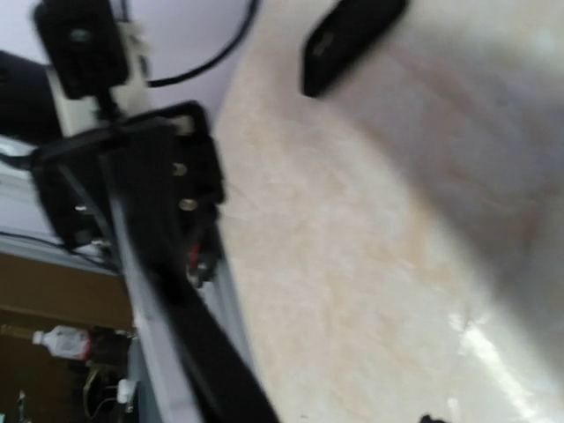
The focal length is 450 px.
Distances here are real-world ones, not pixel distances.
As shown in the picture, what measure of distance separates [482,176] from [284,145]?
0.905 ft

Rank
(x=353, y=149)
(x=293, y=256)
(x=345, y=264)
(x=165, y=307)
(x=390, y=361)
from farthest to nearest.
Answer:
1. (x=293, y=256)
2. (x=353, y=149)
3. (x=345, y=264)
4. (x=390, y=361)
5. (x=165, y=307)

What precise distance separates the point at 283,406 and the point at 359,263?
0.14m

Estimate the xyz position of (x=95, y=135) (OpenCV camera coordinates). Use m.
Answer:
(-0.093, -0.039, 0.217)

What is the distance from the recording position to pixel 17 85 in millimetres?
254

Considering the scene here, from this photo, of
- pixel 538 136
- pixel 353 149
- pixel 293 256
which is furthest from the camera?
pixel 293 256

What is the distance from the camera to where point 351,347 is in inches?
11.58

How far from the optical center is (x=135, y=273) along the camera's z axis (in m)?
0.12

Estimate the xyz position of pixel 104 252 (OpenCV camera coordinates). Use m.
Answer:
(-0.088, 0.021, 0.220)

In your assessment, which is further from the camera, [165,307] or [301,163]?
[301,163]

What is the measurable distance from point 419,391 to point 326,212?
171 millimetres

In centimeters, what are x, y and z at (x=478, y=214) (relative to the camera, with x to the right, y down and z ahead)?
(10.5, 0.1, 22.2)

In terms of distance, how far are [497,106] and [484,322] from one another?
0.374 feet

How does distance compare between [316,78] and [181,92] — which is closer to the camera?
[316,78]

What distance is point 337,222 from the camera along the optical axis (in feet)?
1.14

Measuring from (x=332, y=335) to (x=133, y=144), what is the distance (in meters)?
0.20

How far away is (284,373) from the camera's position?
1.203ft

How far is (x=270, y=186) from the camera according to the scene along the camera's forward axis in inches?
19.09

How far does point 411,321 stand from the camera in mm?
249

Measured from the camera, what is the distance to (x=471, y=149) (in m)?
0.23

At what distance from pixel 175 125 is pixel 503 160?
167mm

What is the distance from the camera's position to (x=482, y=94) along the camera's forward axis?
23.5 cm

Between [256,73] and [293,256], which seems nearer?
[293,256]
